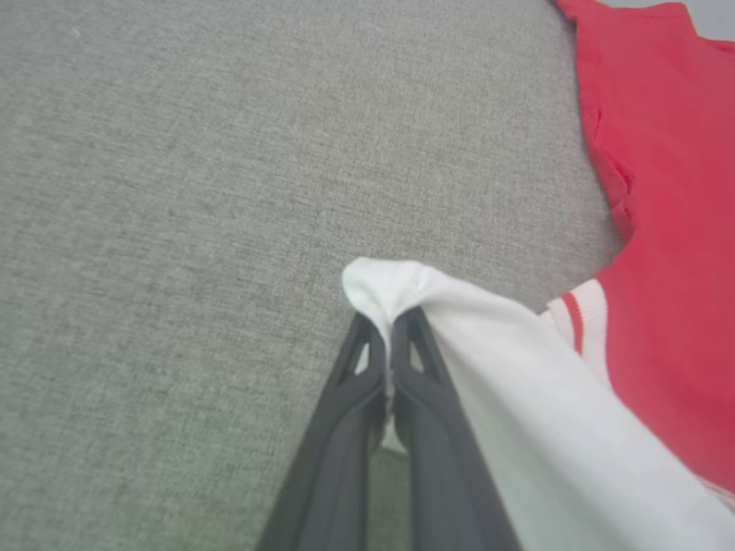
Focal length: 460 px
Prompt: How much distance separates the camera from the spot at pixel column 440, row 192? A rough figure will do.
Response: ~0.17 m

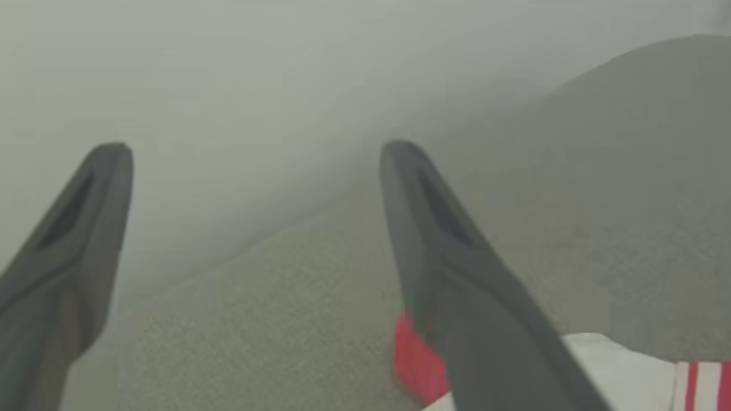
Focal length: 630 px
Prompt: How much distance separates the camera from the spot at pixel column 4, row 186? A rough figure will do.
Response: ~0.45 m

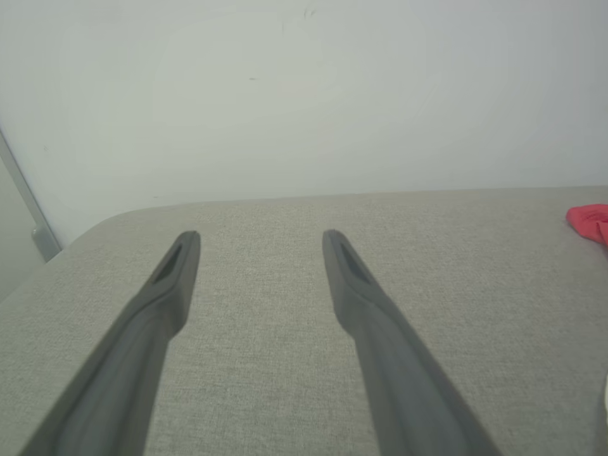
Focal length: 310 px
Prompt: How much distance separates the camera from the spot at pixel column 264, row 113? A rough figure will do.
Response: ~0.60 m

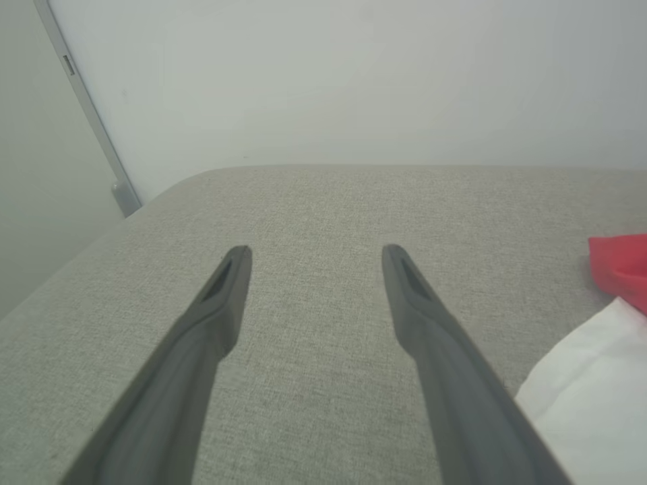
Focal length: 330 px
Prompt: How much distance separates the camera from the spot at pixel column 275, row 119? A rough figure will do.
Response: ~0.62 m

